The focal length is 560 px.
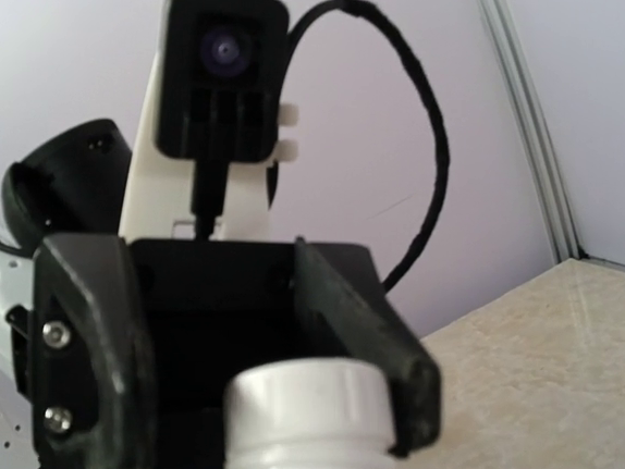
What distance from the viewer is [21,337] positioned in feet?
0.874

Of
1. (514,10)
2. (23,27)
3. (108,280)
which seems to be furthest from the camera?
(514,10)

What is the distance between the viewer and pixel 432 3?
750 millimetres

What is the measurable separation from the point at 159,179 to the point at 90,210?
61mm

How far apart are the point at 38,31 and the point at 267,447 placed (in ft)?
2.268

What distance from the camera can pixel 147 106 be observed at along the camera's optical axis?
0.166 meters

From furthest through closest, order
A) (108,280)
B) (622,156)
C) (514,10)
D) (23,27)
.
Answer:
(514,10)
(622,156)
(23,27)
(108,280)

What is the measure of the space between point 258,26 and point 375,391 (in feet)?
0.350

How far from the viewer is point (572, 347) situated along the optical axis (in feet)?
1.914

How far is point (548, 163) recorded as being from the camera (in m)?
0.812

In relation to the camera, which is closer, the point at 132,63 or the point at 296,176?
the point at 132,63

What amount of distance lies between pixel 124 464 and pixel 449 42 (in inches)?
31.07

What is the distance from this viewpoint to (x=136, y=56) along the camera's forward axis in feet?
2.157

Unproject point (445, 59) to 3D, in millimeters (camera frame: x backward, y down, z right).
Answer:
(-766, -251, 191)

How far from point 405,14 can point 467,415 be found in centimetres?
53.1

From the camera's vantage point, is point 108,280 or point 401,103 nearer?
point 108,280

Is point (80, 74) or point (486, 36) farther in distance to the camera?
point (486, 36)

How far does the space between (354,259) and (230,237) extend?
0.047 metres

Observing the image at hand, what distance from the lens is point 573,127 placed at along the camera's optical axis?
29.11 inches

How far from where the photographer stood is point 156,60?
0.157 m

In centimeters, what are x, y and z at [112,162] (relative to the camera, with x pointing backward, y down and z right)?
(-22.4, -3.0, -8.4)

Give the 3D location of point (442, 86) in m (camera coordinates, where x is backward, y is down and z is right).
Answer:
(-0.770, -0.211, 0.186)

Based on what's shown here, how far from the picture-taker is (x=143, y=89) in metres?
0.666
